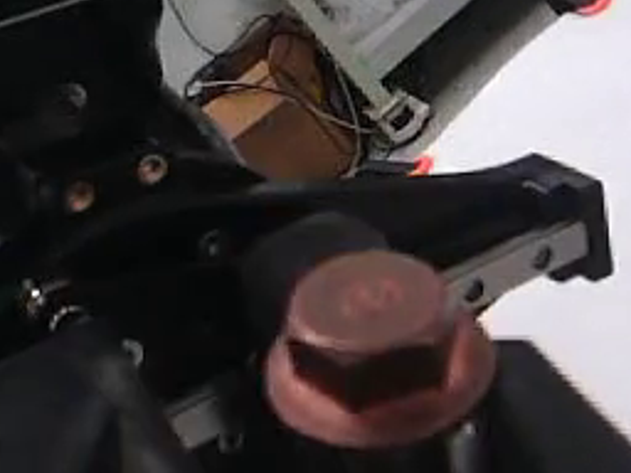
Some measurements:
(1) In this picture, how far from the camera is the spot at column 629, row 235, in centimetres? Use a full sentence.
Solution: The depth of the spot at column 629, row 235 is 59.3 centimetres.
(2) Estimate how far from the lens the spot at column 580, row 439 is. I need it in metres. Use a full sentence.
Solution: The depth of the spot at column 580, row 439 is 0.092 metres.
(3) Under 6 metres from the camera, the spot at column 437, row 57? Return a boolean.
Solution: true
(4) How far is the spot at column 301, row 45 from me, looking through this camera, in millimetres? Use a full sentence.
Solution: The camera sees the spot at column 301, row 45 at a depth of 2548 millimetres.
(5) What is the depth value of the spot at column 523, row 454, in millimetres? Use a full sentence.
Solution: Seen from the camera, the spot at column 523, row 454 lies at a depth of 93 millimetres.
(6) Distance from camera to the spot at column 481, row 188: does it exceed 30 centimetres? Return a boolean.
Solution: false
